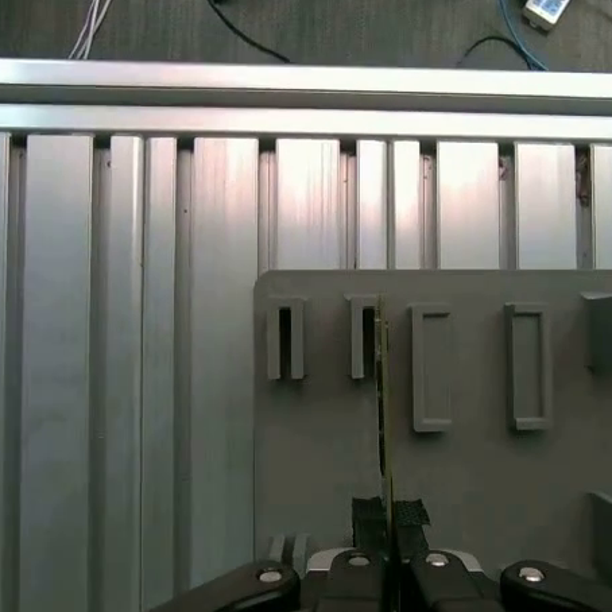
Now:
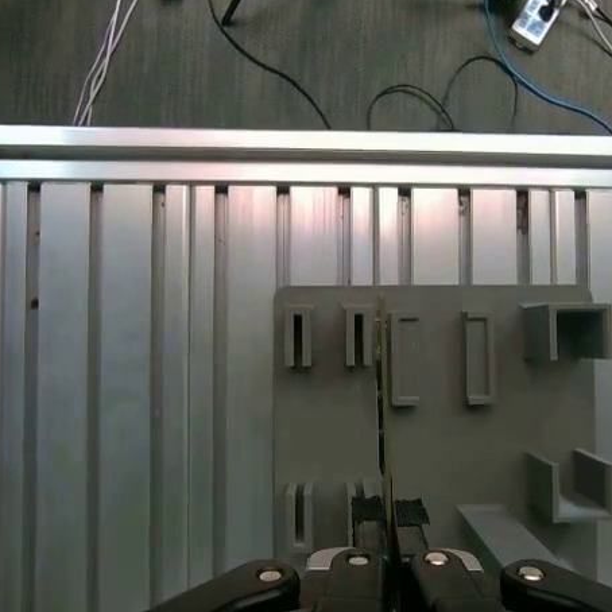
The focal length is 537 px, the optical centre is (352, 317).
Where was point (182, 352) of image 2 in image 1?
[132, 359]
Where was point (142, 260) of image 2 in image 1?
[78, 237]
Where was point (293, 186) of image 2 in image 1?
[280, 139]
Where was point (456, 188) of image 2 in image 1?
[495, 142]
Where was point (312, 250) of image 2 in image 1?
[305, 224]
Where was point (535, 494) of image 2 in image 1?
[607, 552]
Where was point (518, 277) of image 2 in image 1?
[577, 262]
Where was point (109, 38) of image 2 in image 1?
[93, 14]
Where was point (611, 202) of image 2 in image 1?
out of view
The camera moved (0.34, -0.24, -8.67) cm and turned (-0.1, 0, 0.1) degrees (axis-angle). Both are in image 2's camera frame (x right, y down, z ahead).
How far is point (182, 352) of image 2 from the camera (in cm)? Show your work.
Match in image 1: (132, 359)
Lens distortion: small
Without the rotation = (132, 359) rotated by (0.1, 0, -0.1) degrees = (132, 358)
Shift in x = 132 - 182 = -50 px
Pixels from centre = 132 - 352 = -220 px
Depth = (focal length * move right - pixels from centre * move ahead) / shift = (537 * 0.34 - (-220) * (-8.67)) / (-50) = (182.58 - 1907.4) / (-50) = -1724.82 / (-50) = 34.5 cm
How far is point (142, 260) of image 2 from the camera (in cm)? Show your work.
Match in image 1: (78, 237)
Lens distortion: small
Without the rotation = (78, 237) rotated by (0.1, 0, -0.1) degrees = (78, 237)
Shift in x = 78 - 142 = -64 px
Pixels from centre = 78 - 352 = -274 px
Depth = (focal length * move right - pixels from centre * move ahead) / shift = (537 * 0.34 - (-274) * (-8.67)) / (-64) = (182.58 - 2375.58) / (-64) = -2193 / (-64) = 34.3 cm
